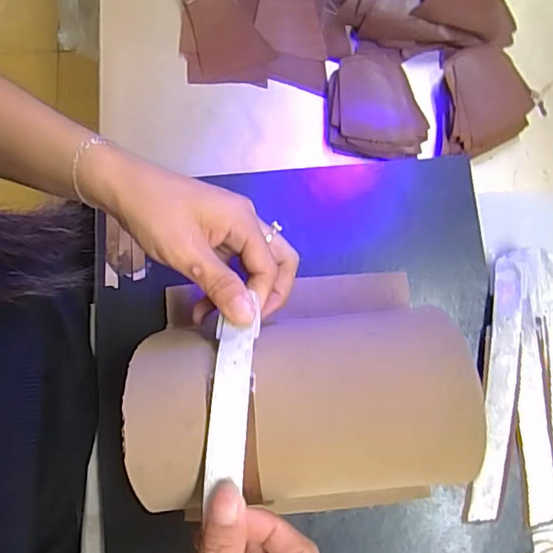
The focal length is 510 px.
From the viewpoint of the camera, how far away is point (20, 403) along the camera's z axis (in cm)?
24.2

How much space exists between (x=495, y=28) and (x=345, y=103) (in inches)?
5.82

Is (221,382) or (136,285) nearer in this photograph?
(221,382)

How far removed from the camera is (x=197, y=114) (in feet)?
1.460

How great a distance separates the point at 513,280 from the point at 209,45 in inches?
12.60

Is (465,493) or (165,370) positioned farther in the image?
(465,493)

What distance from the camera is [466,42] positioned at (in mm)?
439

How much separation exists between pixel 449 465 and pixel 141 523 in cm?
22.8

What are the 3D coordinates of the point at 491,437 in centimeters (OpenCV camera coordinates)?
(15.3, 11.5, 37.2)

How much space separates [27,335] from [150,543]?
0.682ft

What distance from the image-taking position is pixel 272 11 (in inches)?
17.60

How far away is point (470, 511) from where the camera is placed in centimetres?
37.0

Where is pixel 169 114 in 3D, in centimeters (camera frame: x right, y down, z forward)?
(-9.5, -14.3, 44.2)

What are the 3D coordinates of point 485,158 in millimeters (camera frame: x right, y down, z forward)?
(179, -101, 441)

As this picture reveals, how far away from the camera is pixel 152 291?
1.316 feet

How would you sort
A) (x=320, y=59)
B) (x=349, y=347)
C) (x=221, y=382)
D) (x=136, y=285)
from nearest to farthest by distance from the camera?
1. (x=221, y=382)
2. (x=349, y=347)
3. (x=136, y=285)
4. (x=320, y=59)

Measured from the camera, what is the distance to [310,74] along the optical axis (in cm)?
44.9

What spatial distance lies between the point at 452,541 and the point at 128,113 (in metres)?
0.428

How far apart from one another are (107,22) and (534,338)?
0.464m

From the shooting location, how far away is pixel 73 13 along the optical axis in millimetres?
657

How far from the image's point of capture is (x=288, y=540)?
0.807ft

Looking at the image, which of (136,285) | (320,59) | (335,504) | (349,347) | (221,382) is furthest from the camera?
(320,59)

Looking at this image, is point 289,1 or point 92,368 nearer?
point 92,368
